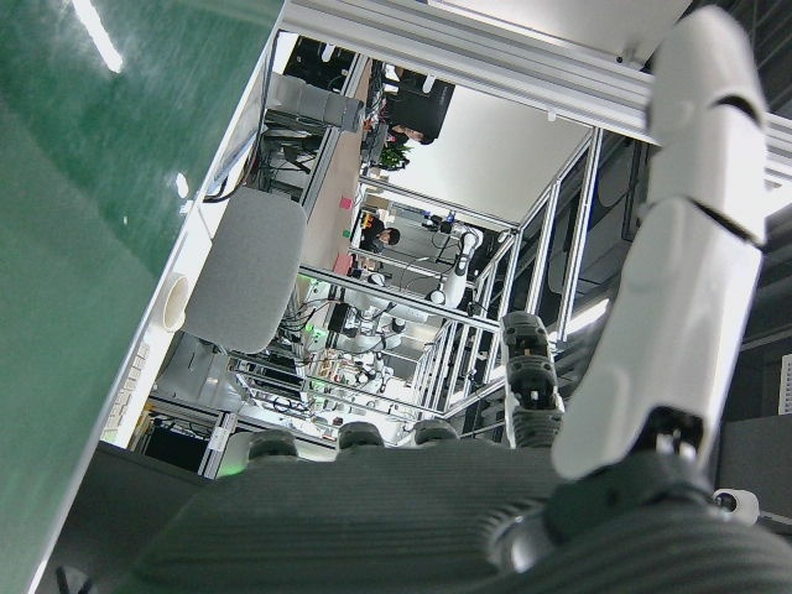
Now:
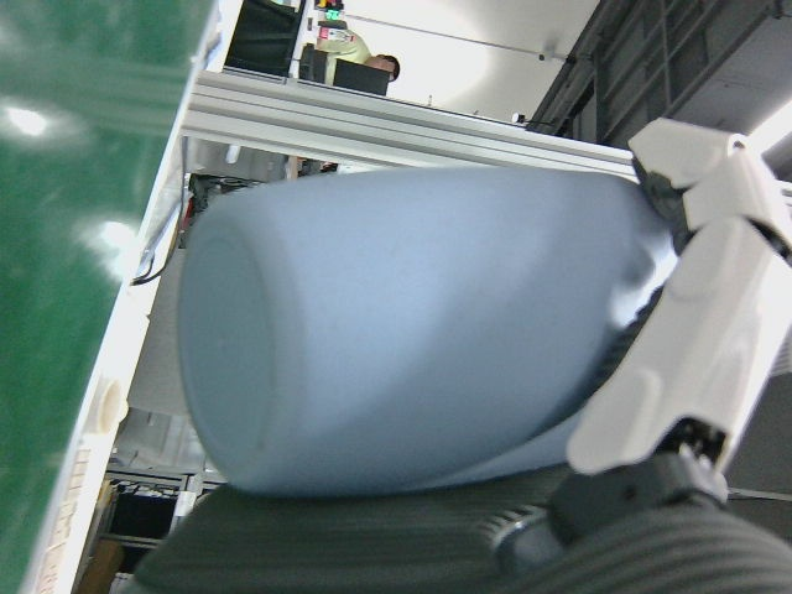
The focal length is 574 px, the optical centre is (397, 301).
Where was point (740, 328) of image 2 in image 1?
moved
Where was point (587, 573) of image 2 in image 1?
on the gripper
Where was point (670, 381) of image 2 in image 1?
moved
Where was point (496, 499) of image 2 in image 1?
on the gripper
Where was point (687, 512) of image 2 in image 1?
on the gripper
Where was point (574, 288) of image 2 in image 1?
out of view
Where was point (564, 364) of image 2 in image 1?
out of view
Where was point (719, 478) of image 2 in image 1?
on the gripper
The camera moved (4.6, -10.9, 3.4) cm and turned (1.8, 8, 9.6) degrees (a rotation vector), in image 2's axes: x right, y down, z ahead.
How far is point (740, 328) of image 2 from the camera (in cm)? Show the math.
Same point in image 1: it moved, so can't triangulate
Depth ≈ 9.8 cm
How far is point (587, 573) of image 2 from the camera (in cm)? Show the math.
Same point in image 1: it moves with the camera, so can't triangulate
Depth ≈ 8.8 cm
